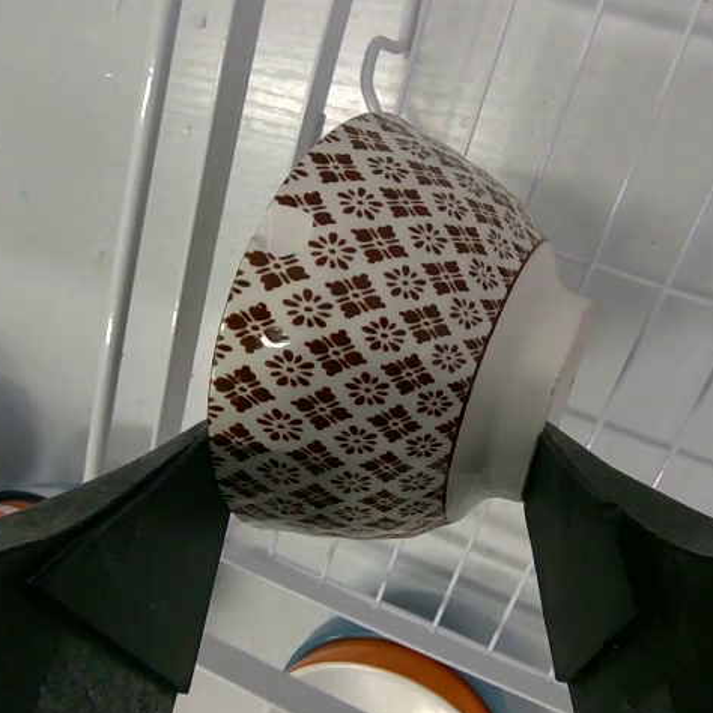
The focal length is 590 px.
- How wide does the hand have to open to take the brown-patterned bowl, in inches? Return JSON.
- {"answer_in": 3}
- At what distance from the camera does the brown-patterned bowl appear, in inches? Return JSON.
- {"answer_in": 4}
